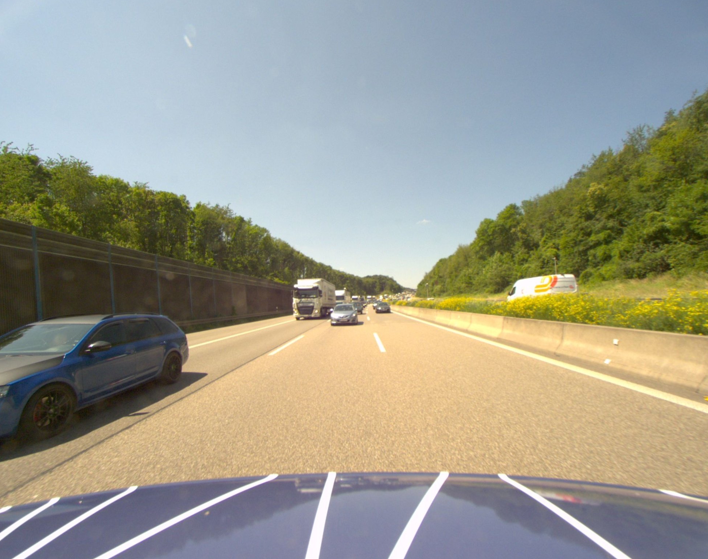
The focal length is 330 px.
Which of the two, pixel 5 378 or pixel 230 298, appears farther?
pixel 230 298

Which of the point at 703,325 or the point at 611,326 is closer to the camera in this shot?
the point at 703,325

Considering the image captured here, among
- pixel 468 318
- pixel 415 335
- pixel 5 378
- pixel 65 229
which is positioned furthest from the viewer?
pixel 65 229

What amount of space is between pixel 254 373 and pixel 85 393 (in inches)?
153

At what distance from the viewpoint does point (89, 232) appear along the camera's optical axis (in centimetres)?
4385

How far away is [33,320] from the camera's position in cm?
1183

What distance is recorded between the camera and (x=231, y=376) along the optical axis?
24.9ft

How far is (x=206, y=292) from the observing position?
26.6 metres

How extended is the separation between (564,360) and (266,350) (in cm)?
899

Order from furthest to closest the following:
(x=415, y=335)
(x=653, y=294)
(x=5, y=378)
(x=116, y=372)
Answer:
(x=653, y=294) → (x=415, y=335) → (x=116, y=372) → (x=5, y=378)

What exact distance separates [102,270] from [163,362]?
13.1m

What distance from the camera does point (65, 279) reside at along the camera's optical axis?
13.5 metres

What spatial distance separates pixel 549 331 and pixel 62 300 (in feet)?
59.3

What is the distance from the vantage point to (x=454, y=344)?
11.7 m

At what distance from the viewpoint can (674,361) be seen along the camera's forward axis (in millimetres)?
5624

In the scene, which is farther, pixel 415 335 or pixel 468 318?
pixel 468 318

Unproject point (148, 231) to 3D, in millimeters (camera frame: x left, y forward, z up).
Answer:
(43372, 67768, 9897)

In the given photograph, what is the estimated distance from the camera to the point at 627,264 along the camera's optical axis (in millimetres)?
40384

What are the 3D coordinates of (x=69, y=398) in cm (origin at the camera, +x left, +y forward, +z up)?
(368, 391, -153)

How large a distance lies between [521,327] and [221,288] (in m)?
25.4

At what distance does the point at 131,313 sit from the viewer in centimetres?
1733

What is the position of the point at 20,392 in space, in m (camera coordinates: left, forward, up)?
(3.86, 3.48, -1.30)

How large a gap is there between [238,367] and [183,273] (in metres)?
17.8
